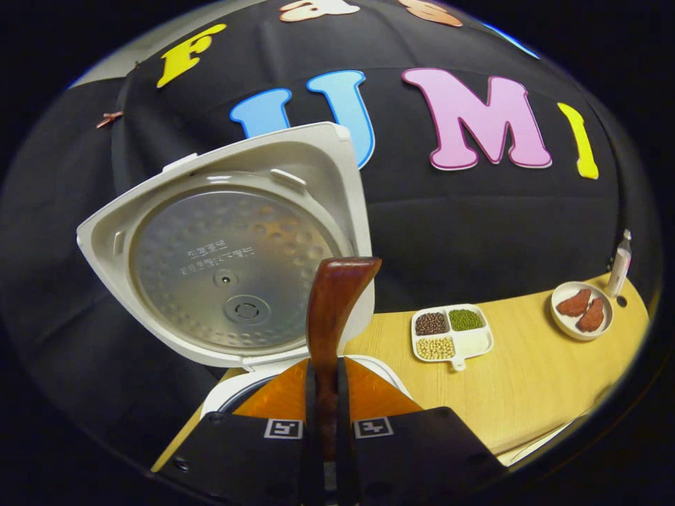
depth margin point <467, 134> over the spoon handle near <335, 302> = 10.4 inches.
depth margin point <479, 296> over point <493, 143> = 6.5 inches.
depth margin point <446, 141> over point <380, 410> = 12.2 inches.
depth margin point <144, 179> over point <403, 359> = 2.6 inches.
